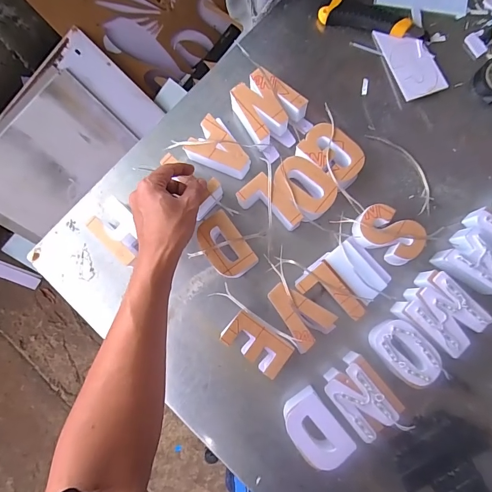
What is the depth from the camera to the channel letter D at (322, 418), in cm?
47.2
